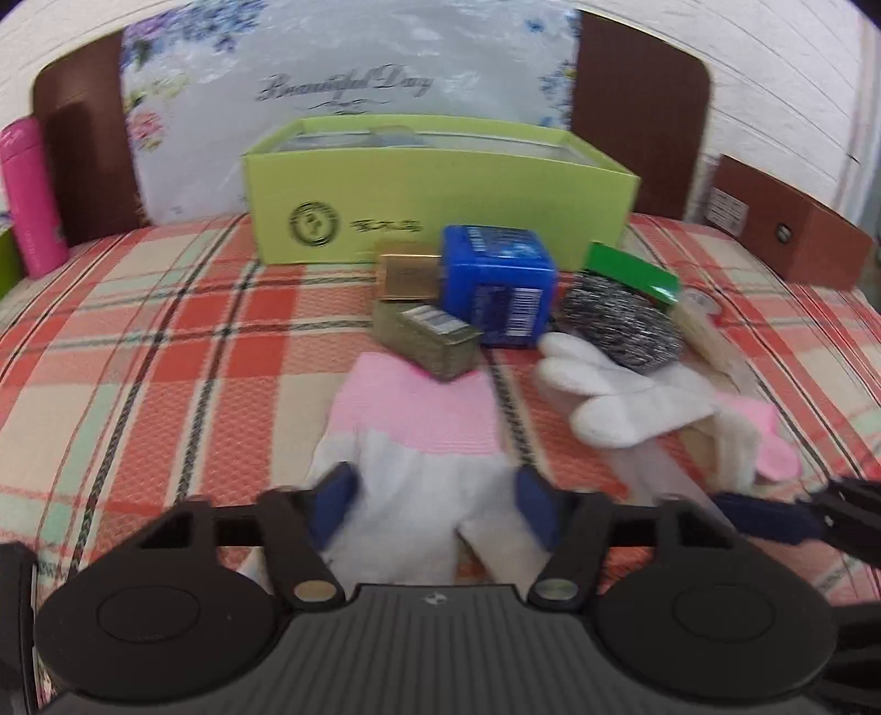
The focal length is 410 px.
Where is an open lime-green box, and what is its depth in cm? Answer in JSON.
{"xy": [441, 187], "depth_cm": 25.1}
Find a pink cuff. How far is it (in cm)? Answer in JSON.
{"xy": [408, 440], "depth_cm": 17.3}
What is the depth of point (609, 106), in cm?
36.5
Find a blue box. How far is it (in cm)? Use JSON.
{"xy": [496, 286], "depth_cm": 20.2}
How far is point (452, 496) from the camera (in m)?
0.15
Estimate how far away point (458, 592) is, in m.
0.06
